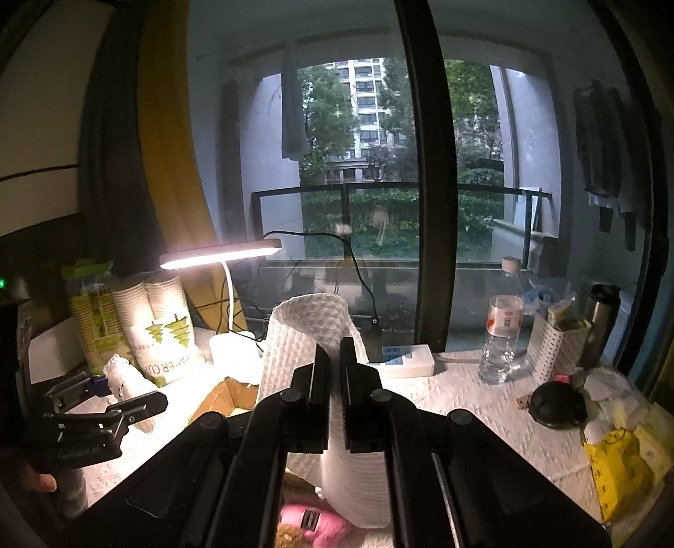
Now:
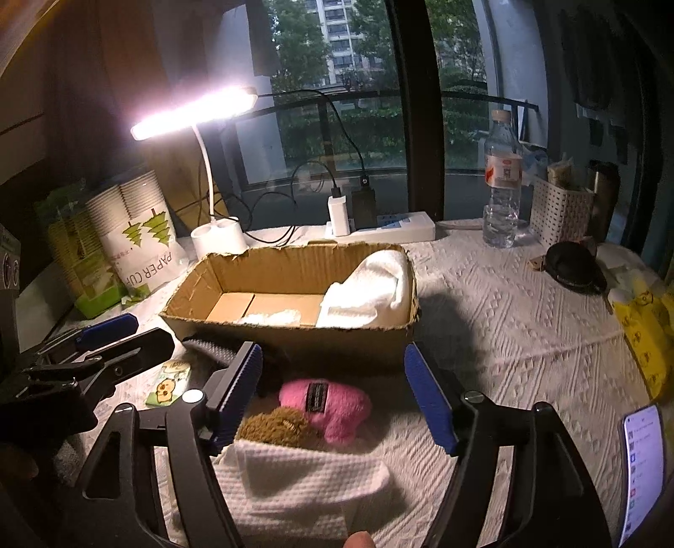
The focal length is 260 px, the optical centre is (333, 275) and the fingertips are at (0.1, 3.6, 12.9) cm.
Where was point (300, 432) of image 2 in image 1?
[296, 542]
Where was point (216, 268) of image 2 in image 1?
[232, 388]
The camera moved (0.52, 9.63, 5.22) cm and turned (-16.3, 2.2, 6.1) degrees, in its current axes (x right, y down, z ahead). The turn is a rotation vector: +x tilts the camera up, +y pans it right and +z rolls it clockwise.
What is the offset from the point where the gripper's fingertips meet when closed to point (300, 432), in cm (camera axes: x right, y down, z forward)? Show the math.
In image 1: (296, 542)
Lens distortion: noticeable, but triangulation still works here
With the camera's turn undone = (296, 542) rotated by (16.3, -2.2, -6.1) degrees = (314, 425)
Shift in x = 314 - 300 = 14 px
Pixels from centre = 314 - 333 = -19 px
Depth = (focal length × move right - pixels from centre × move ahead) / shift = (260 × 0.52 - (-19) × 5.22) / 14 = (135.2 - (-99.18)) / 14 = 234.38 / 14 = 16.7 cm
Right of the camera ≈ -2.4 cm
Down from the camera ≈ 11.7 cm
From the fingertips = (right, down, depth) - fingertips = (-2.4, 11.7, 16.7) - (0.1, 3.6, 12.9) = (-2.5, 8.1, 3.8) cm
Would the fingertips close on that exact spot? no
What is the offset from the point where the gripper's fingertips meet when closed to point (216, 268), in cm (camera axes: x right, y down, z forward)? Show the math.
In image 1: (232, 388)
Lens distortion: too large to triangulate
Depth by eye ≈ 33.6 cm
Right of the camera ≈ -16.2 cm
Down from the camera ≈ -1.0 cm
From the fingertips = (right, down, depth) - fingertips = (-16.2, -1.0, 33.6) - (0.1, 3.6, 12.9) = (-16.3, -4.6, 20.7) cm
Would the fingertips close on that exact spot? no
